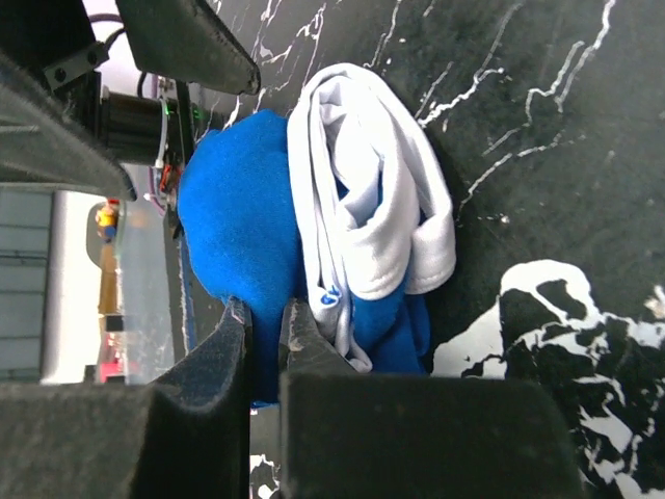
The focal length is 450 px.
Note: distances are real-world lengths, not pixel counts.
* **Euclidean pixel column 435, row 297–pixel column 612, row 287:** 45 millimetres.
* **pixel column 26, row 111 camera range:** 134 millimetres.
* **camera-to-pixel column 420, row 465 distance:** 31 millimetres.
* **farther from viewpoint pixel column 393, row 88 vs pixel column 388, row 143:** Pixel column 393, row 88.
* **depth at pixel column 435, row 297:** 125 millimetres.
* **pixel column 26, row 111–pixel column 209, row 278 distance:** 78 millimetres.
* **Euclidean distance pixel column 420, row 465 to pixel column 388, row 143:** 103 millimetres.
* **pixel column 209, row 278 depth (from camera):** 139 millimetres.
